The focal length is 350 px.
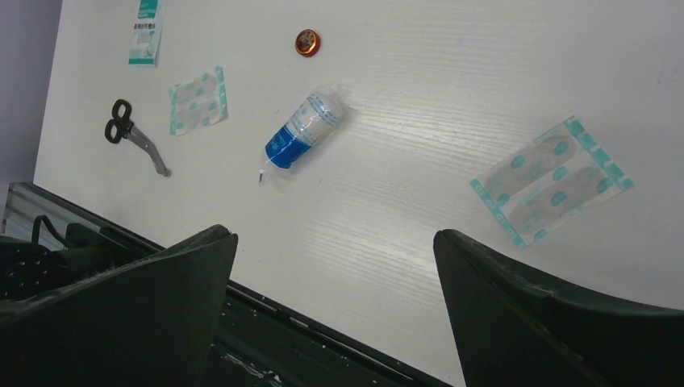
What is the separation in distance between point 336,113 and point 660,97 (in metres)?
0.236

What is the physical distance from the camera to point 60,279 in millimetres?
399

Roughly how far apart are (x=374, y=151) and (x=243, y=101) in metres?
0.168

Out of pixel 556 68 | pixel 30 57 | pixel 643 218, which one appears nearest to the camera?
pixel 643 218

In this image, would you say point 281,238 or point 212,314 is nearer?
point 212,314

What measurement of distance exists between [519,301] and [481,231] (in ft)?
0.702

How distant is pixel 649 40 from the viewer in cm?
23.8

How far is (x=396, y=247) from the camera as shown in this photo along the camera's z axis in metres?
0.312

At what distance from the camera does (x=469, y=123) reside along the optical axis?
28.7cm

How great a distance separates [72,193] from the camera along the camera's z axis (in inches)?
20.79

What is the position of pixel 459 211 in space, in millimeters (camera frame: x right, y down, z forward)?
(100, 16, 290)

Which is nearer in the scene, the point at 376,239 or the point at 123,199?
the point at 376,239

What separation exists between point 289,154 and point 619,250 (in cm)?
27.1

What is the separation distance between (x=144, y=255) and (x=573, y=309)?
1.615ft

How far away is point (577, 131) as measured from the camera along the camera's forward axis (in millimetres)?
255

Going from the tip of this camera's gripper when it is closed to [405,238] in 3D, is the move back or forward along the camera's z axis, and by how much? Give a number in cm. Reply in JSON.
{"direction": "forward", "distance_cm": 15.9}

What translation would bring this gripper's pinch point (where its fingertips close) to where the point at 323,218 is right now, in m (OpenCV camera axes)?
(-0.013, 0.008, 0.194)

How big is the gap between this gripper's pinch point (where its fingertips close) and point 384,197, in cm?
17.4

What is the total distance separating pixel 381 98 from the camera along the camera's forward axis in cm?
32.0

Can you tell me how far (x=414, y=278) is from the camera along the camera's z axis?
30.5 centimetres

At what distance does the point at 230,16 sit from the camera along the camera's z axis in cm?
39.8

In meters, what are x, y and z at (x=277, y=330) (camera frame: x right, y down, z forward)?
(-0.066, 0.146, 0.365)

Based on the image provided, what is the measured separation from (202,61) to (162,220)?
204mm

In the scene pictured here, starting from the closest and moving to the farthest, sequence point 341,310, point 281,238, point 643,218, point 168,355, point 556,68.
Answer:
point 168,355, point 643,218, point 556,68, point 341,310, point 281,238

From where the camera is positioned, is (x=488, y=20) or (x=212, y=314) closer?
(x=212, y=314)

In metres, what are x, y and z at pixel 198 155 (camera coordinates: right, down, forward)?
(-0.170, -0.044, 0.416)

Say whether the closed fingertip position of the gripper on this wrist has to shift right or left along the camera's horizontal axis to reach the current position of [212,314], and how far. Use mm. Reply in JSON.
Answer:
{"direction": "left", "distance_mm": 43}
